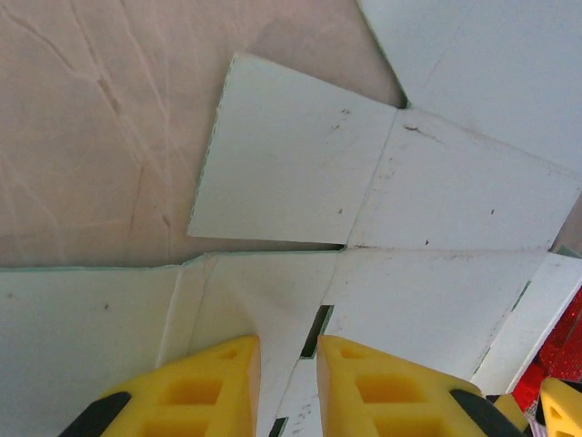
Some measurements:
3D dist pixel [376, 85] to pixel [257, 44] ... 3.3 cm
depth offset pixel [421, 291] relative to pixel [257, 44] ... 7.6 cm
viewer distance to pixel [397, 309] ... 13.3 cm
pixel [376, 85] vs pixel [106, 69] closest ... pixel [106, 69]
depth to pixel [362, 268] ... 10.8 cm
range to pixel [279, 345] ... 10.2 cm
